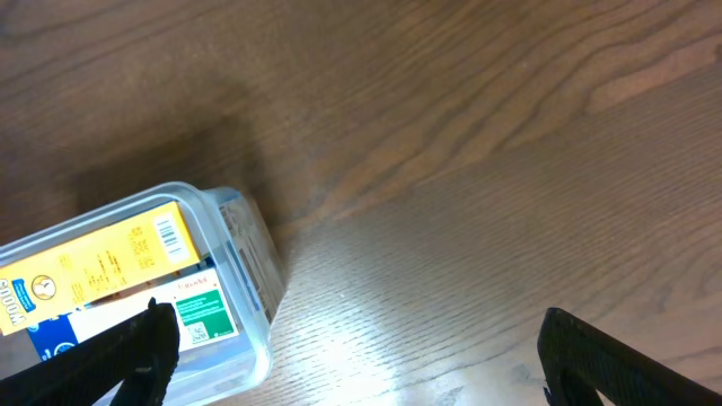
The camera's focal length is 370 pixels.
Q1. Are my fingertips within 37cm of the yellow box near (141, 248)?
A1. Yes

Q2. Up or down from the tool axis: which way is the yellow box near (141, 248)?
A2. down

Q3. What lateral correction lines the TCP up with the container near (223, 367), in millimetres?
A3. 95 to the left

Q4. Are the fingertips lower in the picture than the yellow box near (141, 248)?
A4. Yes

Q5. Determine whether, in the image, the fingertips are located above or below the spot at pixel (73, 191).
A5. Below

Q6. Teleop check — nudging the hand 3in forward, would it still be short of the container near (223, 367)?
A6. Yes

